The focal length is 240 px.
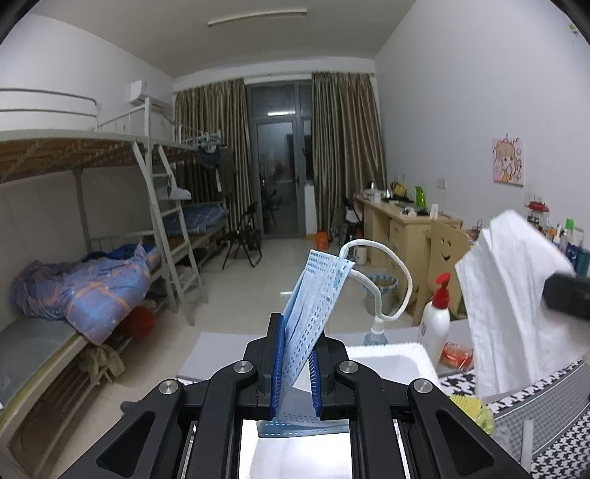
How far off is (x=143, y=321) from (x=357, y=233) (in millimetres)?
2652

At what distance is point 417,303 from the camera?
1505 millimetres

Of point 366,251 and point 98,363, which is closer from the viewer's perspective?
point 98,363

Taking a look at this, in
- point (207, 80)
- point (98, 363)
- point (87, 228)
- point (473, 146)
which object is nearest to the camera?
point (98, 363)

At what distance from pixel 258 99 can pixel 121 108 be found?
7.202ft

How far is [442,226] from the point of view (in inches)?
44.19

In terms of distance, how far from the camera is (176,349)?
4.794 feet

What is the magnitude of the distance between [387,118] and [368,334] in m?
3.701

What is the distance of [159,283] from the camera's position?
6.676 feet

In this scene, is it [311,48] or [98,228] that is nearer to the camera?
[98,228]

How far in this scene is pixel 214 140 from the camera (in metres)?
2.868

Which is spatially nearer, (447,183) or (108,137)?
(108,137)

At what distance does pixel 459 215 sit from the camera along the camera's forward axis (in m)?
1.739

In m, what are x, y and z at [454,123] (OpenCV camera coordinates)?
(1.373, -1.038, 1.595)

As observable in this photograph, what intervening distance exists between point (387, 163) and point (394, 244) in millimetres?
1993

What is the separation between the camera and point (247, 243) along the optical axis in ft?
11.498

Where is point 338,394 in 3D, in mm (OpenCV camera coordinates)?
(14, 50, 67)

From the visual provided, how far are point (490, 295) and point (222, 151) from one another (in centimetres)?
354.1

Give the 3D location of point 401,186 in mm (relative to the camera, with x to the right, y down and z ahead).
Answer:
(1345, -689, 2818)

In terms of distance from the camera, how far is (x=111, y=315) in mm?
924

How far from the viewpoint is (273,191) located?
3.952 metres

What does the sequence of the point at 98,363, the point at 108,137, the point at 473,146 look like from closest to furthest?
1. the point at 98,363
2. the point at 108,137
3. the point at 473,146

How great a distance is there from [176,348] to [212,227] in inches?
76.77
